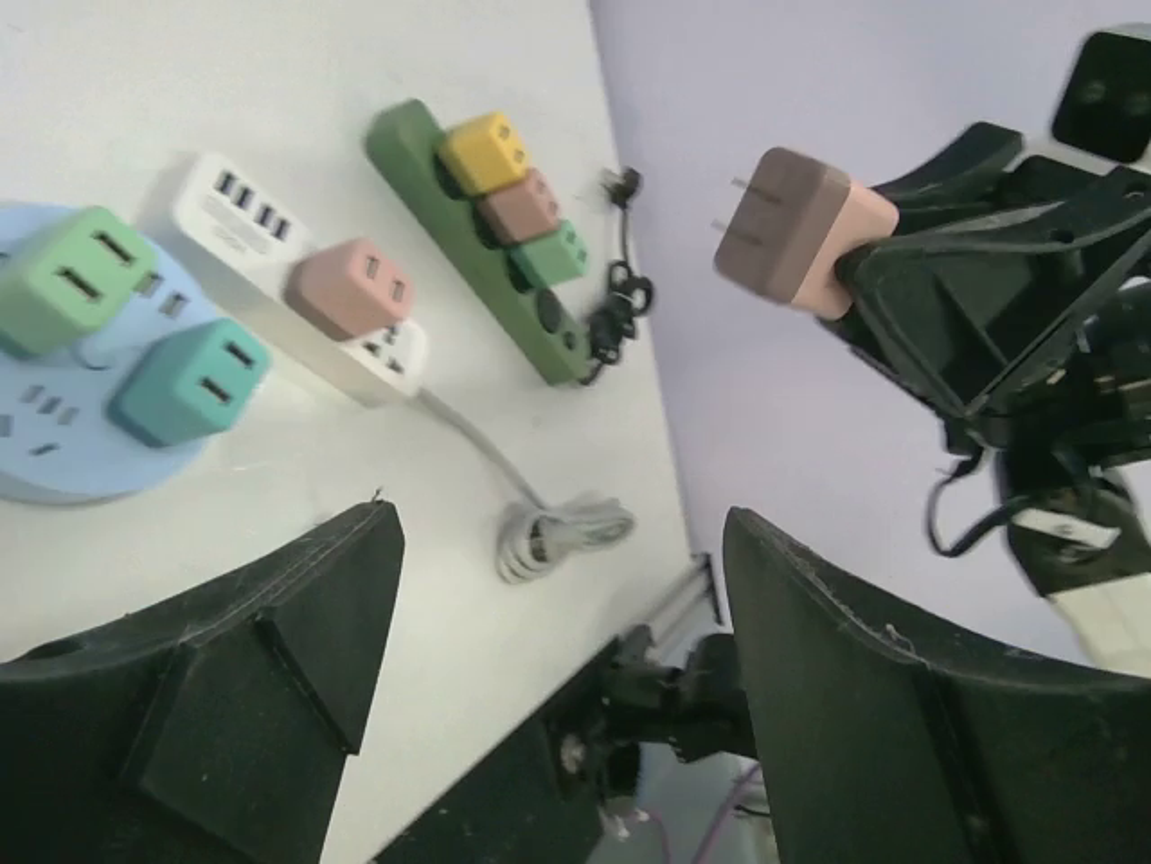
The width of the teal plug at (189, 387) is 56mm.
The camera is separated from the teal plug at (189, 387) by 239mm.
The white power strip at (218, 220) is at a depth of 307mm.
